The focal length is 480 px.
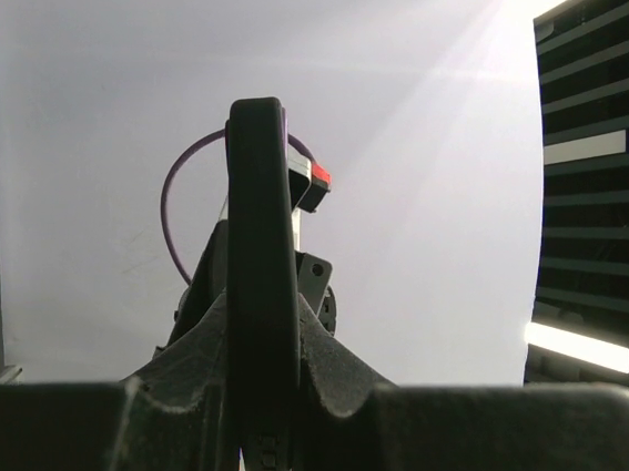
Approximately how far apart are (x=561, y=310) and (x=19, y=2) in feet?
8.755

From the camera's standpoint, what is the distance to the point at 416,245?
0.893 meters

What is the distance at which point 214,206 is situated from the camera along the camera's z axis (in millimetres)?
793

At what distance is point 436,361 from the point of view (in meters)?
0.919

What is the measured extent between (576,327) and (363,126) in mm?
2135

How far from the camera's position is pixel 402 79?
87.3 centimetres

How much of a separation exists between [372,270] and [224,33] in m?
0.480

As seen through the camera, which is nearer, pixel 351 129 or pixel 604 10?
pixel 351 129

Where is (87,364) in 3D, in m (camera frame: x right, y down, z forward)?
(-0.370, 0.210, 0.744)

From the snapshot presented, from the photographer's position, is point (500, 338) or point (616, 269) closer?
point (500, 338)

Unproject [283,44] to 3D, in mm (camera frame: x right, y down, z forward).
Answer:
(-54, -324, 818)

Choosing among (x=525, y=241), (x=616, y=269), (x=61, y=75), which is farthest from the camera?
(x=616, y=269)

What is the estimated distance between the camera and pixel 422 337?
907mm

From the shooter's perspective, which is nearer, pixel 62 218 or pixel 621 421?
pixel 621 421

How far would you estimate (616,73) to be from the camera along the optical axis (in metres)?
2.242

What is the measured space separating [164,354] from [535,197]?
0.972m

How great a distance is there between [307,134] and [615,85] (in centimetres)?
193.5

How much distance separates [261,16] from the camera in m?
0.808

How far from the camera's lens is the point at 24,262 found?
28.05 inches

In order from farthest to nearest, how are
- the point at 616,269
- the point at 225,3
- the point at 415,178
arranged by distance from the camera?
the point at 616,269
the point at 415,178
the point at 225,3

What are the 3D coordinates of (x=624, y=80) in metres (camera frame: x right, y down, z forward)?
(1.332, -0.670, 2.189)

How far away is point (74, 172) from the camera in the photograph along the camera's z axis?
28.78 inches
